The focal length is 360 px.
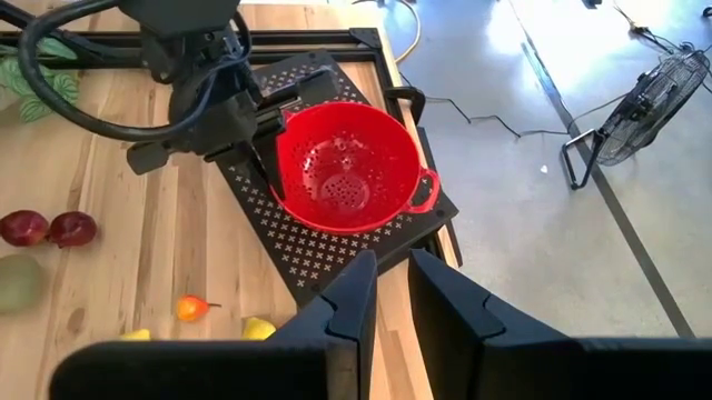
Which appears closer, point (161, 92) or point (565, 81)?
point (161, 92)

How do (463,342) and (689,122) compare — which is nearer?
(463,342)

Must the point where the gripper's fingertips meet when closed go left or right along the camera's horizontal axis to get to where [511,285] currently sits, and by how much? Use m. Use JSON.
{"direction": "right", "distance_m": 0.585}

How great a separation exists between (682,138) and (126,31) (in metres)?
2.591

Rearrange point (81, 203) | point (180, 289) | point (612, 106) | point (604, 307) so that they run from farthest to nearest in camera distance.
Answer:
point (612, 106) → point (604, 307) → point (81, 203) → point (180, 289)

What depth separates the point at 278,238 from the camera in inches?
15.37

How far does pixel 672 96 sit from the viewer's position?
1.468 m

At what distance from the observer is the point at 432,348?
0.082 m

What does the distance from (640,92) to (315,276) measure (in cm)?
172.1

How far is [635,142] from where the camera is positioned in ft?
5.441

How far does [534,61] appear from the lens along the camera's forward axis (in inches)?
84.40

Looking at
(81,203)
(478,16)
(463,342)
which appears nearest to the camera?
(463,342)

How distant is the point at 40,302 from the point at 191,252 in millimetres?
183

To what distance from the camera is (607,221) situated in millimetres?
1661

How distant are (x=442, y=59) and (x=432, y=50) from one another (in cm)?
8.4

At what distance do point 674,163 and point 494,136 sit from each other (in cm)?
99.8

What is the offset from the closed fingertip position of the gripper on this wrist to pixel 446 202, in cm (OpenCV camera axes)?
(9.0, -1.6, 33.1)

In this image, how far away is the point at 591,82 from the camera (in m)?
2.110

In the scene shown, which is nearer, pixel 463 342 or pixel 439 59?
pixel 463 342

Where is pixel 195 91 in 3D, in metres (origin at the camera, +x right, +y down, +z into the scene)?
(-0.113, -0.073, 0.241)

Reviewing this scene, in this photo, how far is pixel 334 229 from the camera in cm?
32.2

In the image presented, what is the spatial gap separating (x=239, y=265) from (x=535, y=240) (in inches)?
55.33

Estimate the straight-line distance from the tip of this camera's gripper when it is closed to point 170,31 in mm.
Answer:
197

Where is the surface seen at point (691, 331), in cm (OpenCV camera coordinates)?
(133.7, 53.5, 146.5)

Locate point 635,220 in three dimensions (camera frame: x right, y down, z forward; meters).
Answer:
(1.279, 0.092, 1.686)

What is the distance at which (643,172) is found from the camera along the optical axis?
1836 millimetres

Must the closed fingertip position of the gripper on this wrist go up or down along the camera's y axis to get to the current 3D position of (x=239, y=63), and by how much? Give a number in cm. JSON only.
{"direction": "up", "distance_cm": 12.1}
